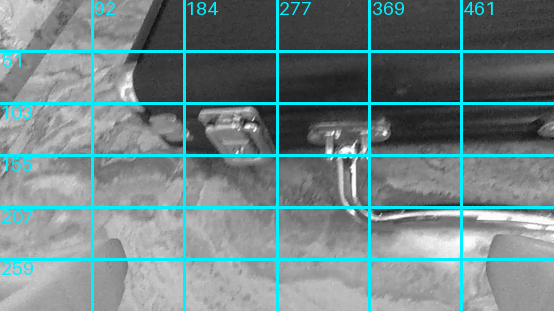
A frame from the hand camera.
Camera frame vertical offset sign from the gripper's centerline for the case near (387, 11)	up
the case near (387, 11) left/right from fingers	33 millimeters right
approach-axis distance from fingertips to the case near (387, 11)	80 millimeters
